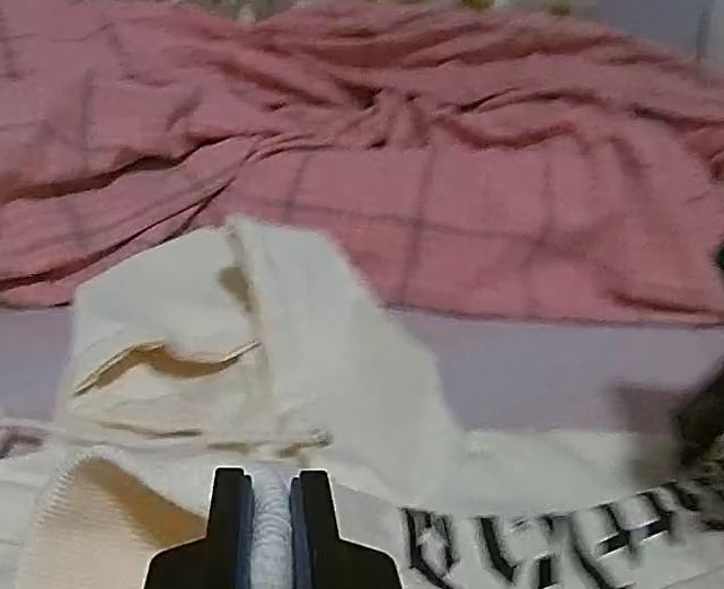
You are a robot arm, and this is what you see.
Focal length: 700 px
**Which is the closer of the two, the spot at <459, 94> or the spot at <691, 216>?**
The spot at <691, 216>.

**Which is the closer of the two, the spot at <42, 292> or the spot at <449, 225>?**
The spot at <42, 292>.

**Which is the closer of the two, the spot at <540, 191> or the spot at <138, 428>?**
The spot at <138, 428>.

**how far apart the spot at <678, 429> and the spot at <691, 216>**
38.5 cm.

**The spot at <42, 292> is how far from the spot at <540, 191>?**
43.0 cm.

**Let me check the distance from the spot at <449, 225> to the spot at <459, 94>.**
24.5 cm.

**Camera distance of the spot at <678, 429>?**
34.6 cm.

